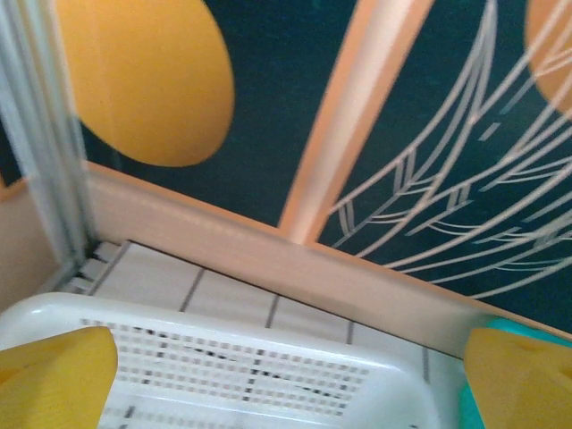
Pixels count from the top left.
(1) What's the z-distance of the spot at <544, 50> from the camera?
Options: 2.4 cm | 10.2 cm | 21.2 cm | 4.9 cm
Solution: 21.2 cm
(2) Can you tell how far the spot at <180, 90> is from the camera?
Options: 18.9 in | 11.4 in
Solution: 11.4 in
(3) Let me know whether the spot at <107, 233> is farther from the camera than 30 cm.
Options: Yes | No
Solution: Yes
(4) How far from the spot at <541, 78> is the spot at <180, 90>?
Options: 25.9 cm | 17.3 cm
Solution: 25.9 cm
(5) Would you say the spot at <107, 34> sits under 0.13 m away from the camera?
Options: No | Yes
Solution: No
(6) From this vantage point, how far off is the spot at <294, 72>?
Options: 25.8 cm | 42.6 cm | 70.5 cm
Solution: 25.8 cm
